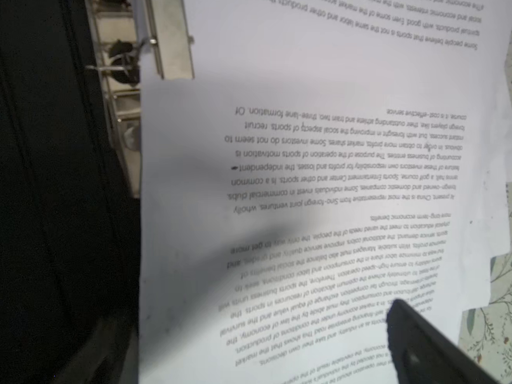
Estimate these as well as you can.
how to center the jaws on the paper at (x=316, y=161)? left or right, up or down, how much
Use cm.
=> right by 2.9cm; up by 3.3cm
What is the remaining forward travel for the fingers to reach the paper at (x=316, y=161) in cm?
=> roughly 5.0cm
